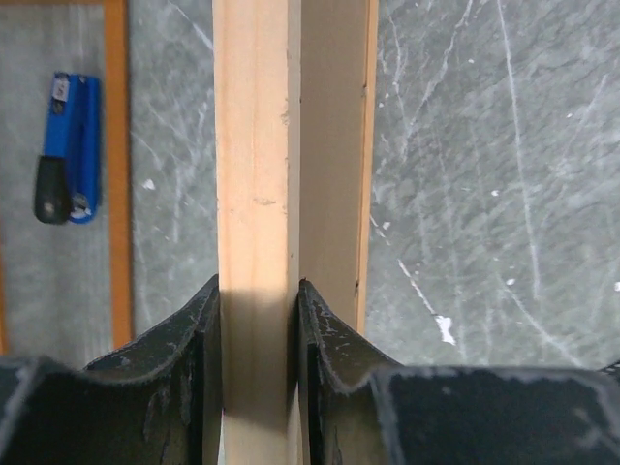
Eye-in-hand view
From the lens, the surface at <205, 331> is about 9.5 centimetres away.
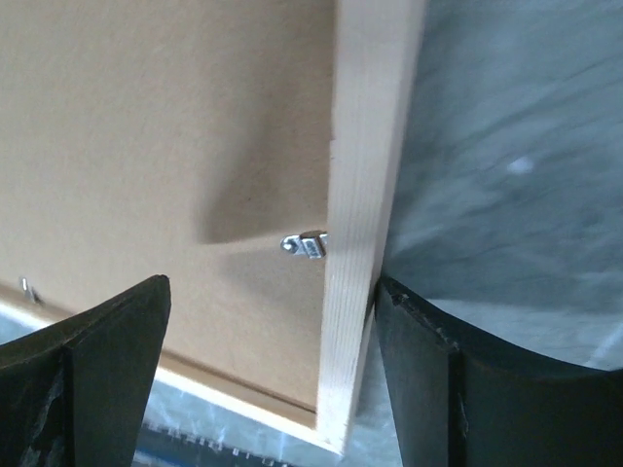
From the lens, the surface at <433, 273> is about 14.1 centimetres away.
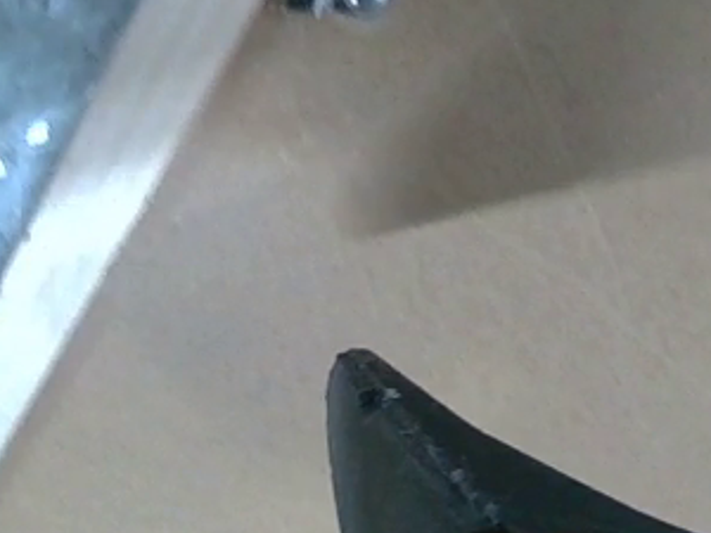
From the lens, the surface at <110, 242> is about 17.5 centimetres away.
